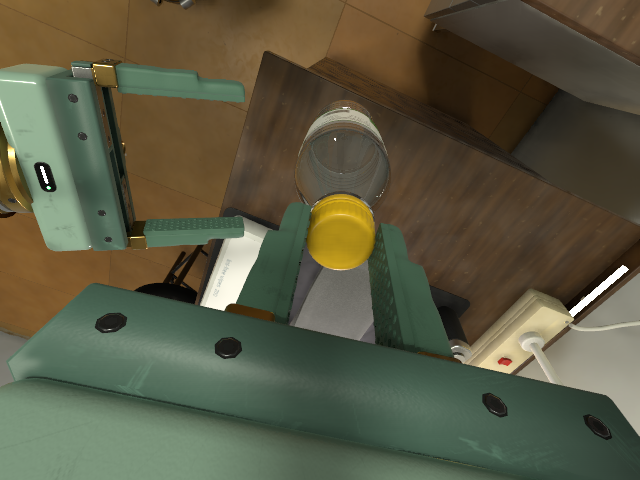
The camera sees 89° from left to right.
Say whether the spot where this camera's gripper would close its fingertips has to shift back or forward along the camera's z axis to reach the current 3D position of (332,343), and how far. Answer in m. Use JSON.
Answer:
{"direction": "back", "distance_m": 0.088}

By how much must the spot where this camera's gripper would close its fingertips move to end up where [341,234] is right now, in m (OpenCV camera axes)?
(0.000, 0.001, -0.012)

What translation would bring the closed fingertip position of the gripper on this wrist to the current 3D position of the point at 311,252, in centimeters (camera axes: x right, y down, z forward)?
(-1.4, 0.9, -0.6)

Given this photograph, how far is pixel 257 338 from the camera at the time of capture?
61 mm

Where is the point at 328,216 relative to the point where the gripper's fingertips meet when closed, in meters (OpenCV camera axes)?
(-0.006, -0.006, -0.015)

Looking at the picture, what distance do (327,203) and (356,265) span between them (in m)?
0.031

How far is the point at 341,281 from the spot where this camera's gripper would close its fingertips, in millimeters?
352

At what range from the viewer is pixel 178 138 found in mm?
1178

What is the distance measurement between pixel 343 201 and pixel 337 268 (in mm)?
31

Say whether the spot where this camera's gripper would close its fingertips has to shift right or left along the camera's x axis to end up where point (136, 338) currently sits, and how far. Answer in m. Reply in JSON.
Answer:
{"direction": "left", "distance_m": 0.041}

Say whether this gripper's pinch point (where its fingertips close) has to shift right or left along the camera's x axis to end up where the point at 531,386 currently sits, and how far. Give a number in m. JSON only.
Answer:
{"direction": "right", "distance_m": 0.034}

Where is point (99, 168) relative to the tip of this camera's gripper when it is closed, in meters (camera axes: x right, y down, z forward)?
(-0.146, -0.041, 0.049)

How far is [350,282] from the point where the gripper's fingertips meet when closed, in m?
0.353

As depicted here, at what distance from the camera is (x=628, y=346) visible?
1.882ft

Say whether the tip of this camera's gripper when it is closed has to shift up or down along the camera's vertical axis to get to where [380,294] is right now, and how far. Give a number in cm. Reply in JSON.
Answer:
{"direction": "down", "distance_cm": 2.4}

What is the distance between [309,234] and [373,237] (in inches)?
1.09

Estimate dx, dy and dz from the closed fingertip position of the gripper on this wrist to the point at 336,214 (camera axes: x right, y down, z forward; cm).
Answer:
(-0.3, -0.7, -1.6)

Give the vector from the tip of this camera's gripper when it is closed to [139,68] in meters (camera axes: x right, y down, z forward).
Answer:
(-0.116, -0.098, 0.040)

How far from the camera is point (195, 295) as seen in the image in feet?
3.287

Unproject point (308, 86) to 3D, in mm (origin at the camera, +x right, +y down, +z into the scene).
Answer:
(-13, -174, 369)
